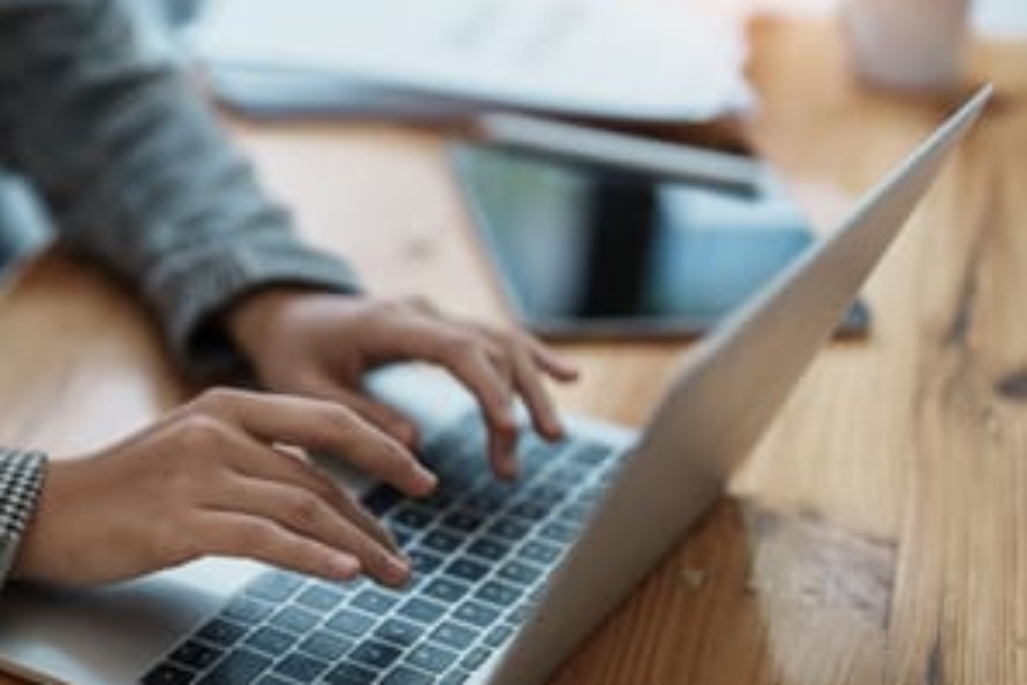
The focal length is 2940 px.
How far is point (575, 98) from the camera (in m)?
1.414
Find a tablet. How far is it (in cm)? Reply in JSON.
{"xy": [624, 243], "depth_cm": 127.6}
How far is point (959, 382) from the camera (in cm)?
115.2
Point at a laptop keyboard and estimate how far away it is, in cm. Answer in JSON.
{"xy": [395, 631], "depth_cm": 96.8}
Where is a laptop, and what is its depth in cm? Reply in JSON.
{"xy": [465, 555], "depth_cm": 101.9}
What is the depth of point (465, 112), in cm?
145.4
